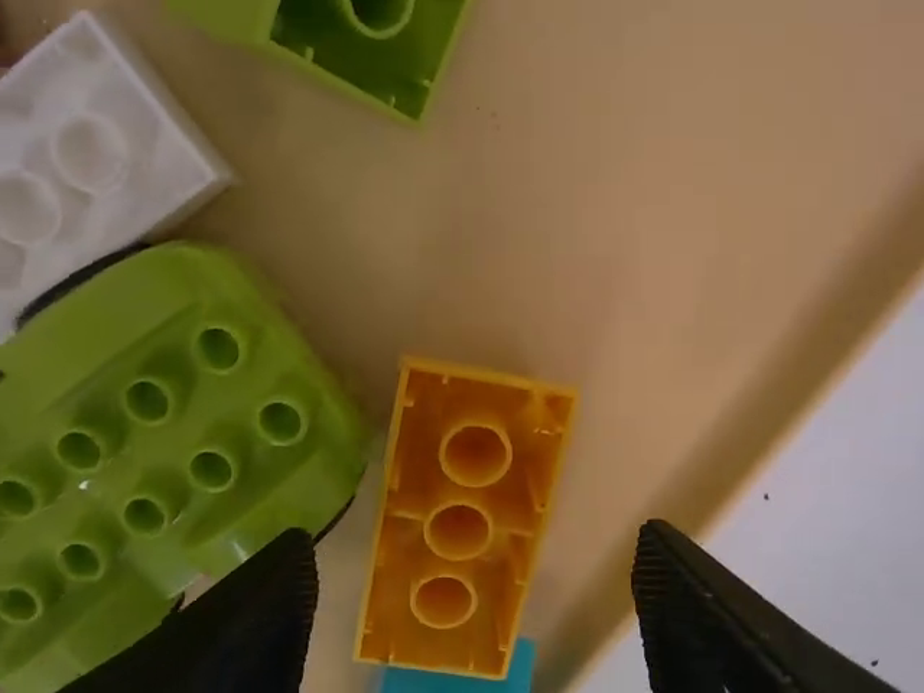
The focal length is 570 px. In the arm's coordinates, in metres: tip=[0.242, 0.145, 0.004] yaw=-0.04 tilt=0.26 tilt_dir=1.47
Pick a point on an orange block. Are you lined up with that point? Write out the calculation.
Orange block: at (458, 527)
Going straight down, the gripper lands at: (476, 520)
Offset right in the image ≈ -0.004 m
Offset up in the image ≈ -0.003 m
Image right, in the arm's axes = (cos(yaw), sin(yaw)) = (cos(-0.04), sin(-0.04)) = (0.999, -0.040)
Image up, in the arm's axes = (-sin(yaw), cos(yaw)) = (0.040, 0.999)
Move = offset right × image right + offset up × image up = -0.004 × (0.999, -0.040) + (-0.003) × (0.040, 0.999) = (-0.004, -0.003) m
New position = tip + move = (0.242, 0.145) + (-0.004, -0.003) = (0.238, 0.142) m
Distance to move = √((-0.004)² + (-0.003)²) = 0.005 m
Lined up (within 0.02 m)? 0.005 < 0.02, so yes
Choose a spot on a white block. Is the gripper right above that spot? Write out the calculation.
White block: at (94, 159)
Going straight down, the gripper lands at: (476, 520)
Offset right in the image ≈ -0.065 m
Offset up in the image ≈ 0.065 m
Image right, in the arm's axes = (cos(yaw), sin(yaw)) = (cos(-0.04), sin(-0.04)) = (0.999, -0.040)
Image up, in the arm's axes = (-sin(yaw), cos(yaw)) = (0.040, 0.999)
Move = offset right × image right + offset up × image up = -0.065 × (0.999, -0.040) + 0.065 × (0.040, 0.999) = (-0.062, 0.068) m
New position = tip + move = (0.242, 0.145) + (-0.062, 0.068) = (0.180, 0.213) m
Distance to move = √((-0.062)² + 0.068²) = 0.092 m
Lined up (within 0.02 m)? 0.092 ≥ 0.02, so no
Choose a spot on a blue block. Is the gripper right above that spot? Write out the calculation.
Blue block: at (521, 670)
Going straight down, the gripper lands at: (476, 520)
Offset right in the image ≈ 0.010 m
Offset up in the image ≈ -0.043 m
Image right, in the arm's axes = (cos(yaw), sin(yaw)) = (cos(-0.04), sin(-0.04)) = (0.999, -0.040)
Image up, in the arm's axes = (-sin(yaw), cos(yaw)) = (0.040, 0.999)
Move = offset right × image right + offset up × image up = 0.010 × (0.999, -0.040) + (-0.043) × (0.040, 0.999) = (0.008, -0.043) m
New position = tip + move = (0.242, 0.145) + (0.008, -0.043) = (0.250, 0.102) m
Distance to move = √(0.008² + (-0.043)²) = 0.044 m
Lined up (within 0.02 m)? 0.044 ≥ 0.02, so no
